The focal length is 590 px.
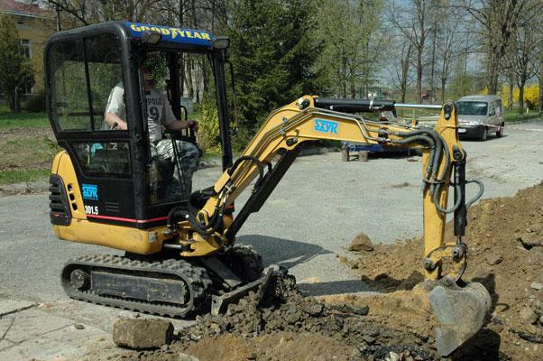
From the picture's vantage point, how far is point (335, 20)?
2859 cm

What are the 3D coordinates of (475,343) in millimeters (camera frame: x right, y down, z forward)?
(1712, 1365, 4934)

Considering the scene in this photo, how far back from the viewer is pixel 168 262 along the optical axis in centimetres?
584

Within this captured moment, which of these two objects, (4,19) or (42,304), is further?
(4,19)

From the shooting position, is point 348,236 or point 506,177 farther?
point 506,177

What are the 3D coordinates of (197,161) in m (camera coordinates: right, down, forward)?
(-0.76, -0.19, 5.98)

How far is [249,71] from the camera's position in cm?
2036

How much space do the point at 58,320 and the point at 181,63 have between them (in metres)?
2.95

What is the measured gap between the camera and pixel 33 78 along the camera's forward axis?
4697 cm

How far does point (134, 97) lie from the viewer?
5457mm

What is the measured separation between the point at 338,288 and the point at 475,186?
24.8ft

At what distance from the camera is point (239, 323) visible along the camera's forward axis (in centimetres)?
502

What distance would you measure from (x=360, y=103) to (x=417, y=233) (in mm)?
4505

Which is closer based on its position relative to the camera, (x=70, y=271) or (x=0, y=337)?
(x=0, y=337)

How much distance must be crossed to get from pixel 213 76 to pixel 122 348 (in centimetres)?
299

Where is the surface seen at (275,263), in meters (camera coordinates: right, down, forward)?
(0.05, 1.08, 7.64)

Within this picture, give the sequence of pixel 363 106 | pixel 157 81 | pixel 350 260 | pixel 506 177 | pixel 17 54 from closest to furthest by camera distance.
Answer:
pixel 363 106
pixel 157 81
pixel 350 260
pixel 506 177
pixel 17 54

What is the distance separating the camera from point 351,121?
4977mm

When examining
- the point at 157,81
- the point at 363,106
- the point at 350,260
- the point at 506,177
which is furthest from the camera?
the point at 506,177

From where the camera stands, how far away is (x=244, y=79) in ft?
67.0

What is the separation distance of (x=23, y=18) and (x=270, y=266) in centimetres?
5803

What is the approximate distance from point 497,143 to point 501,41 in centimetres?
1786

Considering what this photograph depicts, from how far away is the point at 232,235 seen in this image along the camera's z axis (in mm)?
5926
